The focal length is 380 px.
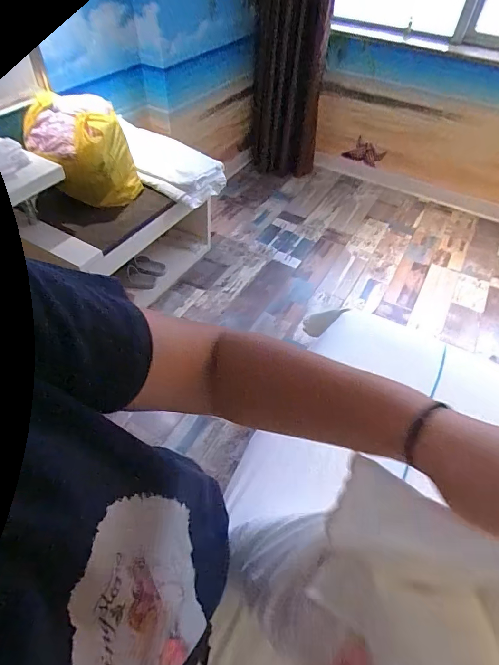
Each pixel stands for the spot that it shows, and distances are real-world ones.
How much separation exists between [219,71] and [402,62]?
902 millimetres

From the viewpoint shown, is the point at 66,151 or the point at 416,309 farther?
the point at 416,309

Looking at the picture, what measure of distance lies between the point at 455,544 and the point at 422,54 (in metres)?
2.25

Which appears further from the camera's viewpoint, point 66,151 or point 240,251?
point 240,251

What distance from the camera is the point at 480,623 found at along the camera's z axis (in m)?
0.23

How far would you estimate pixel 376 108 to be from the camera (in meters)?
2.04

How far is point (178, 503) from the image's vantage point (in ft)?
1.21

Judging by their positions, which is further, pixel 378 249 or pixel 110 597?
pixel 378 249

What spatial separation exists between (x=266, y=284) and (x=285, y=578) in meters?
1.45

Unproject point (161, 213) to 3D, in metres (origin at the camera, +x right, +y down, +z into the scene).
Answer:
(-0.325, -0.440, 1.397)

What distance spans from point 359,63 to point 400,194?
29.21 inches

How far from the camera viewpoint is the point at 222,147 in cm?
219.9

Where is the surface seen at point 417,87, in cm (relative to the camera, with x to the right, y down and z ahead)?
(86.4, -126.0, 194.6)

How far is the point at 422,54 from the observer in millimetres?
1805

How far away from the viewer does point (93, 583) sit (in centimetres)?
24.1

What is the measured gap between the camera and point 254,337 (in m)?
0.33

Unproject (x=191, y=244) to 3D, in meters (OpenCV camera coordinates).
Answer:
(-0.278, -0.418, 1.805)

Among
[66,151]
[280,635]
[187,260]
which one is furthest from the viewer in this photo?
[187,260]

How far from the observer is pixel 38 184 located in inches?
43.24

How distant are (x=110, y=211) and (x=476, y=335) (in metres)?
1.63

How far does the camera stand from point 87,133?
110.9 cm

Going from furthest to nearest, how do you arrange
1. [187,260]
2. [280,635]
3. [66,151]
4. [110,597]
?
[187,260] → [66,151] → [280,635] → [110,597]

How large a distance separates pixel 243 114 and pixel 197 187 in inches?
33.19
